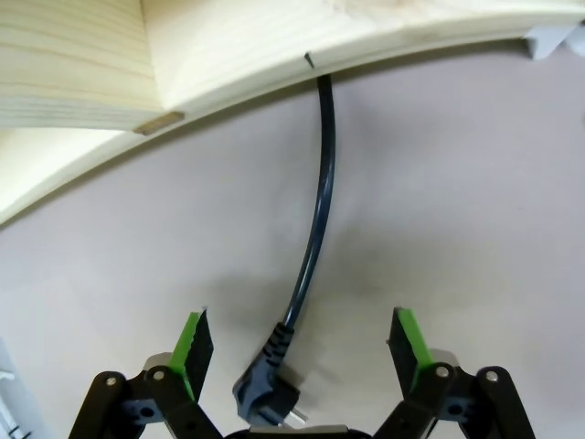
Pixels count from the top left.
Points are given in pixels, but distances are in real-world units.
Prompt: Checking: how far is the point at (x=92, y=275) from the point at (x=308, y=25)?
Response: Somewhere around 22.5cm.

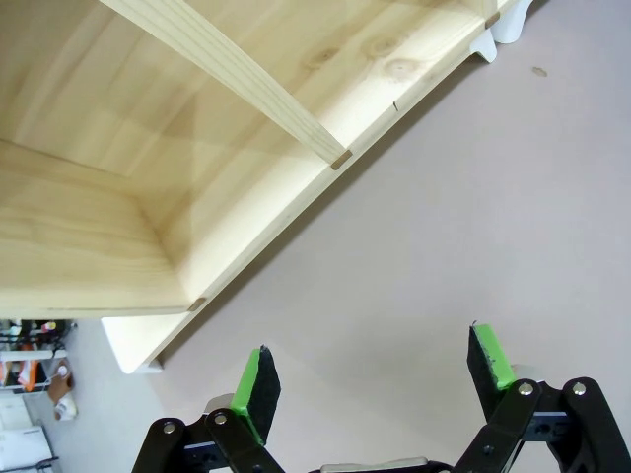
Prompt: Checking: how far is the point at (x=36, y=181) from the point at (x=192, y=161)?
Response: Somewhere around 15.6cm.

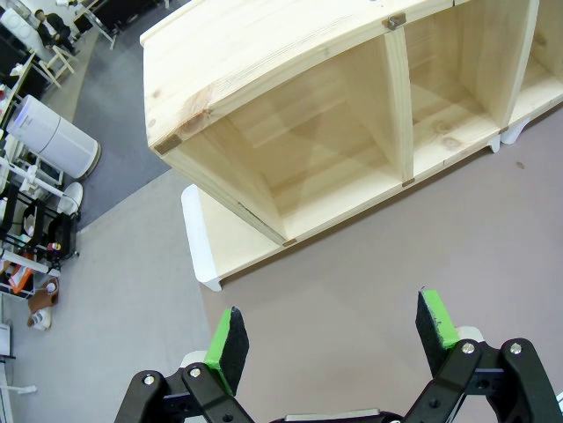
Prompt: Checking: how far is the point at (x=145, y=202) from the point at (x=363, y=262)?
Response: Somewhere around 166.1cm.

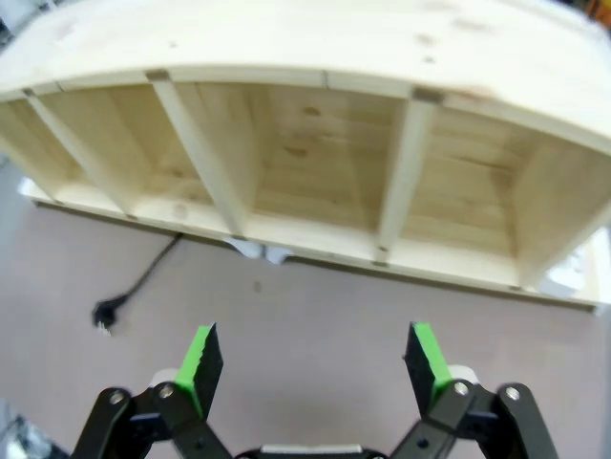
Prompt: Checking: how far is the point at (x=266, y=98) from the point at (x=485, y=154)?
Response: Somewhere around 32.1cm.

